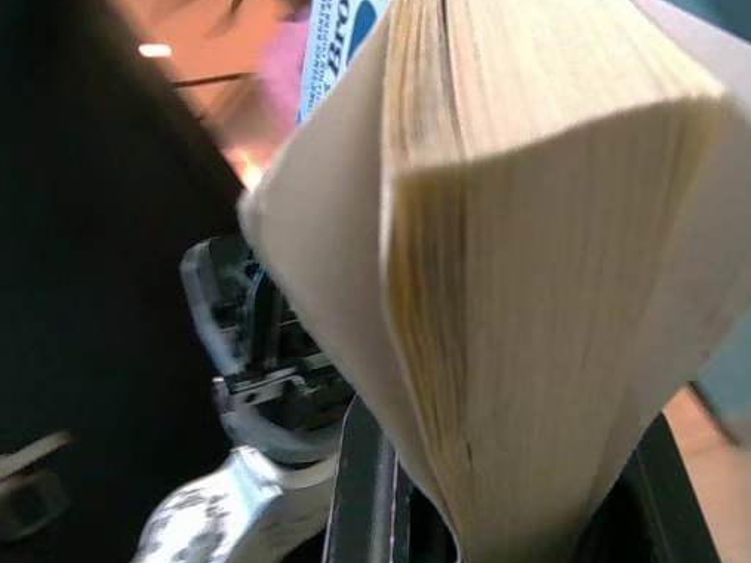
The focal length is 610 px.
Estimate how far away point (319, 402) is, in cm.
25.2
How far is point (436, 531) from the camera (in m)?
0.06
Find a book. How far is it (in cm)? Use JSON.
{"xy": [553, 178], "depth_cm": 5.1}
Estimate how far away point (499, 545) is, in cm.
6.3
